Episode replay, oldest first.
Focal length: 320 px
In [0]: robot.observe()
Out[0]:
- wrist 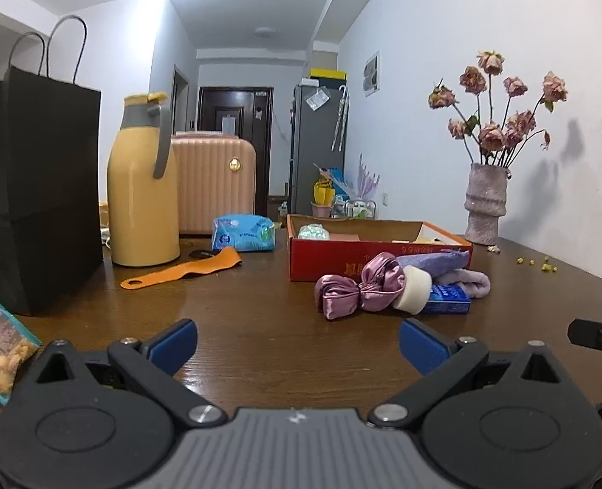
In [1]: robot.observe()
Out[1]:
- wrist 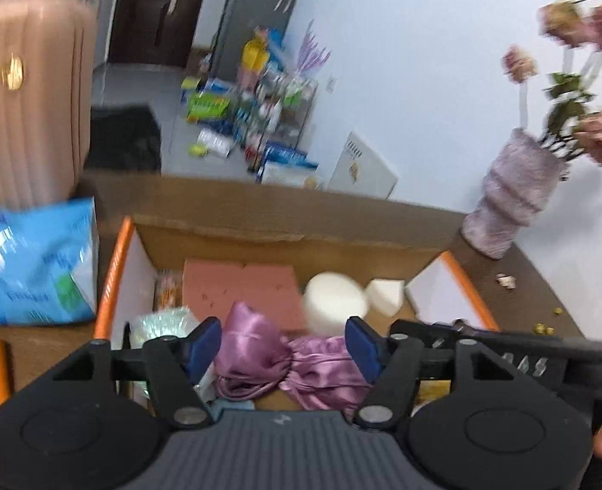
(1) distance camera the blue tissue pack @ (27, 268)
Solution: 17.1cm
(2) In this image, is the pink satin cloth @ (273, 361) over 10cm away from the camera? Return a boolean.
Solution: True
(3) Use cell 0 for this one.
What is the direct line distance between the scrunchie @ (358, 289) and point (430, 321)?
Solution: 10.5cm
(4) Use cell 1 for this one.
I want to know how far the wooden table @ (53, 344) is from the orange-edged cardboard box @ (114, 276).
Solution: 9.6cm
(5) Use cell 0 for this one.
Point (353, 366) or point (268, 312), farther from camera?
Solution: Point (268, 312)
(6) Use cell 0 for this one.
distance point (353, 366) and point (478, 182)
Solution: 75.9cm
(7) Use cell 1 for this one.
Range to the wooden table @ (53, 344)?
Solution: 18.5cm
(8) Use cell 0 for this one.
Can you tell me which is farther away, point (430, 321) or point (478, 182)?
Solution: Point (478, 182)
